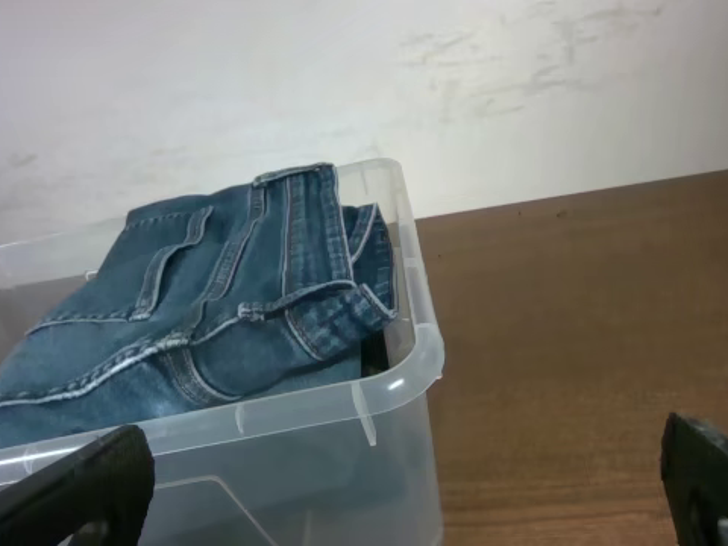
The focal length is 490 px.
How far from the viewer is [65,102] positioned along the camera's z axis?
0.615 meters

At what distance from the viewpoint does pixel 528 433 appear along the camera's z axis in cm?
30.6

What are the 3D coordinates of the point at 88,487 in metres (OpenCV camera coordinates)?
(-0.042, 0.033, 0.076)

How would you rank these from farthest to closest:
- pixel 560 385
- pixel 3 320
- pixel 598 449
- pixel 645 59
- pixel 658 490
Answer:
pixel 645 59 → pixel 3 320 → pixel 560 385 → pixel 598 449 → pixel 658 490

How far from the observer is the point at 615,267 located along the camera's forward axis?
0.439 meters

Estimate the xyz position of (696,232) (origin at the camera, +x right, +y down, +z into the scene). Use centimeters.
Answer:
(32.1, -3.9, 45.7)

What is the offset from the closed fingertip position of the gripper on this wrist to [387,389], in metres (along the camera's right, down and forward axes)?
(0.005, 0.007, 0.080)

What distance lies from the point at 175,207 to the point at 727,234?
49.5 cm

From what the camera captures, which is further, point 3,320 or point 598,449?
point 3,320

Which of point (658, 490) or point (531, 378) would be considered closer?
point (658, 490)

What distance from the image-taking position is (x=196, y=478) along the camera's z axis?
21.9 centimetres

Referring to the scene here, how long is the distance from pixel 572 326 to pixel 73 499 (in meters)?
0.375

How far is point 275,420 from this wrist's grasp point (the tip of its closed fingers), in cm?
9.7

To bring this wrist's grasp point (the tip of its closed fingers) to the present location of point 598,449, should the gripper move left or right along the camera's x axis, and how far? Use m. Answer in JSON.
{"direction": "right", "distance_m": 0.135}

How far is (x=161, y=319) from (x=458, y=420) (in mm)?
197

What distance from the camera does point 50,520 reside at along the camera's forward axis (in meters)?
0.066

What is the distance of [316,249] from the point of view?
0.295 meters

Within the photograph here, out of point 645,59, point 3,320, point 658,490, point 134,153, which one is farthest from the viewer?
point 134,153

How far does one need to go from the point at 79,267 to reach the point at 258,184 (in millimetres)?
210

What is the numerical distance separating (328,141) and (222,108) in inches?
5.23

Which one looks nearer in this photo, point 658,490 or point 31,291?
point 658,490

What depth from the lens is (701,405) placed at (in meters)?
0.291

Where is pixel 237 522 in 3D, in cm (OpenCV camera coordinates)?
(-6.2, 12.3, 24.5)

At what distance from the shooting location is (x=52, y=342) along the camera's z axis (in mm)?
268

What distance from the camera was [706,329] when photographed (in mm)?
346

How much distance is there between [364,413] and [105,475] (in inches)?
4.01

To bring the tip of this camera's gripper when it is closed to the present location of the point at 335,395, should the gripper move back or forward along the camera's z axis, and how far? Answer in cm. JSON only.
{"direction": "forward", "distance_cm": 8.5}
